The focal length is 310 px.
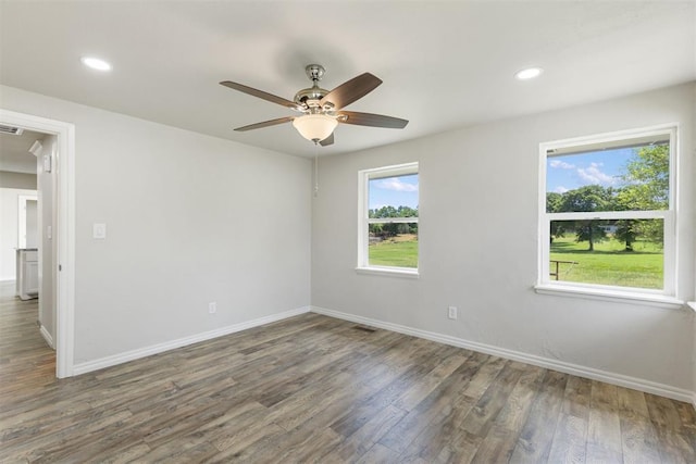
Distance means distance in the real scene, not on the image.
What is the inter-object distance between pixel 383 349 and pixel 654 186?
2.79 meters

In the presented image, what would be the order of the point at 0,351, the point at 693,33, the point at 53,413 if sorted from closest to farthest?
the point at 693,33 → the point at 53,413 → the point at 0,351

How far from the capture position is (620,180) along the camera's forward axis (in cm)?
265

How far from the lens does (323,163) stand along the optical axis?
15.5 feet

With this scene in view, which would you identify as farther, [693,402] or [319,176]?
[319,176]

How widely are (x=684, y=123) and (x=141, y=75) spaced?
402 centimetres

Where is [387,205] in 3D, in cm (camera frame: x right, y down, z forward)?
(54, -36, 425)

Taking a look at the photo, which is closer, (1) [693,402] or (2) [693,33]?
(2) [693,33]

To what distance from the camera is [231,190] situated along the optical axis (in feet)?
12.6

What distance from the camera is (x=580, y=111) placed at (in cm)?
272

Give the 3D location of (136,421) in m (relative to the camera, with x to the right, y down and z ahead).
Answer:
(-1.41, 1.26, 2.07)

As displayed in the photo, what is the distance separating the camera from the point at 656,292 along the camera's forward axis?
98.7 inches

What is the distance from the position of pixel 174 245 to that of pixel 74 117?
1.41 meters

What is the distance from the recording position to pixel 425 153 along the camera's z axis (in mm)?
3666

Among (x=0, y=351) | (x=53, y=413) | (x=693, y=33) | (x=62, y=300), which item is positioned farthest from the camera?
(x=0, y=351)

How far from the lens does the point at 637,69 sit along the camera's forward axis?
211 centimetres

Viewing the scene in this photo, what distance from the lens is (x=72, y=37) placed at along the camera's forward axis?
1.78 m

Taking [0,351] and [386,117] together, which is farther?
[0,351]

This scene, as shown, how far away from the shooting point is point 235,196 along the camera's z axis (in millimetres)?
3891

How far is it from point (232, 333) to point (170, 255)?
121 centimetres

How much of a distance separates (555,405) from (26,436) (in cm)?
350

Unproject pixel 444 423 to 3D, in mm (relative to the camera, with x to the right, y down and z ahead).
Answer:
(640, 1273, 2066)

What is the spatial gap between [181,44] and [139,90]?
90cm
